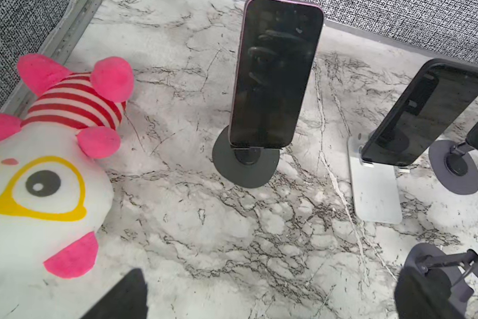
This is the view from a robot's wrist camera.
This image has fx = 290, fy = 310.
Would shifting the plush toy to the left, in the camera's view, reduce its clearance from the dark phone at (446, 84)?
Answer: no
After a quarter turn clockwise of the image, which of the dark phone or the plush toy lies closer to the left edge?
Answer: the plush toy
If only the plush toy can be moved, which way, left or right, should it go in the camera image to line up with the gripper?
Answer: right
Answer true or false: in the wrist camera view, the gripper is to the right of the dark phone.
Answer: false
